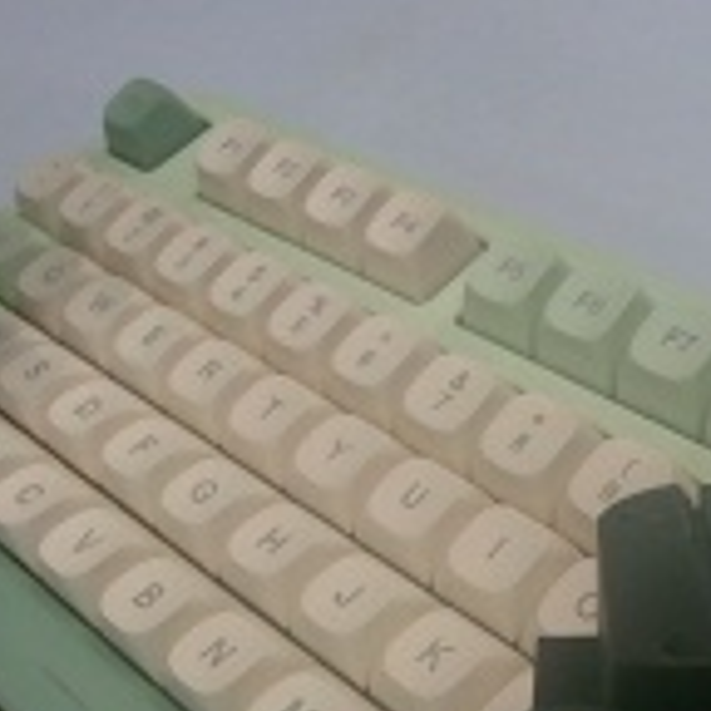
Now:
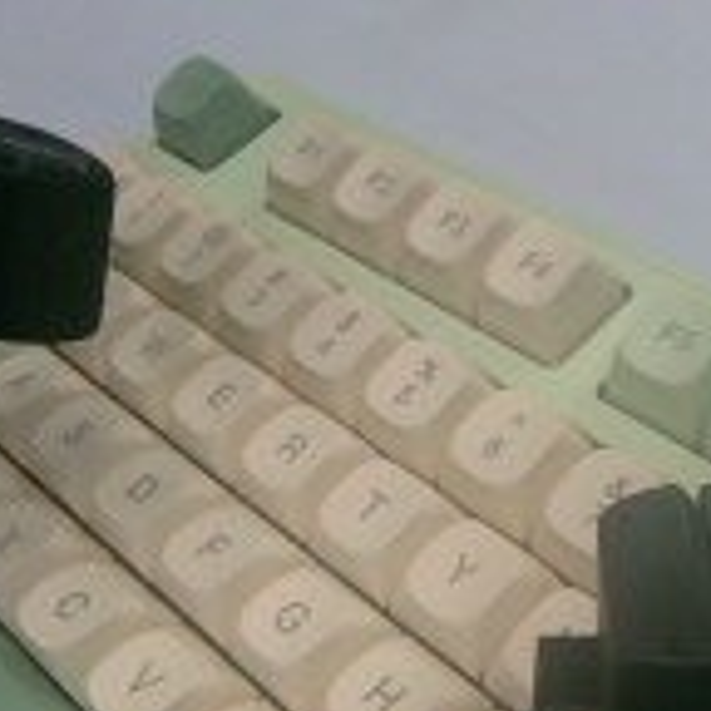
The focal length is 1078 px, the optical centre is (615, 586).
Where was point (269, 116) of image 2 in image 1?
[201, 124]
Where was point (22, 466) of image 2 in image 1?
out of view
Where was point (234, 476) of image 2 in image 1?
[163, 397]
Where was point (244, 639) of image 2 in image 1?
[166, 509]
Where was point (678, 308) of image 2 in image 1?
[515, 247]
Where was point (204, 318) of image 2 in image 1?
[143, 282]
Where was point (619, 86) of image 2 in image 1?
[510, 100]
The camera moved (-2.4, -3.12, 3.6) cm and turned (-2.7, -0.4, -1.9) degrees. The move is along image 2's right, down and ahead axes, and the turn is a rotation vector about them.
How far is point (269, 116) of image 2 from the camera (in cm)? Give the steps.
Match in image 1: (201, 124)
Lens distortion: small
Corrected for the turn = (201, 124) rotated by (2.7, 0.4, 1.9) degrees = (217, 50)
Disparity in y = 50 - 116 = -66 px
Pixels from centre = 50 - 586 = -536 px
Depth = (focal length * move down - pixels from centre * move ahead) / disparity = (1078 * (-3.12) - (-536) * 3.6) / (-66) = (-3363.36 - (-1929.6)) / (-66) = -1433.76 / (-66) = 21.7 cm
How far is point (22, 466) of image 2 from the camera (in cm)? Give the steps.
Match in image 1: out of view, so can't triangulate
Depth by eye: about 17.3 cm
